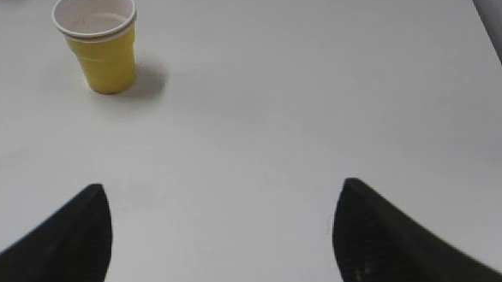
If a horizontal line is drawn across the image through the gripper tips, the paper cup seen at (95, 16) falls above it.
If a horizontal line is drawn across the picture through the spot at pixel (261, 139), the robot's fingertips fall below it.
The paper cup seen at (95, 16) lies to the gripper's left.
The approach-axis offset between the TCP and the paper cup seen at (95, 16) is 12.5 inches.
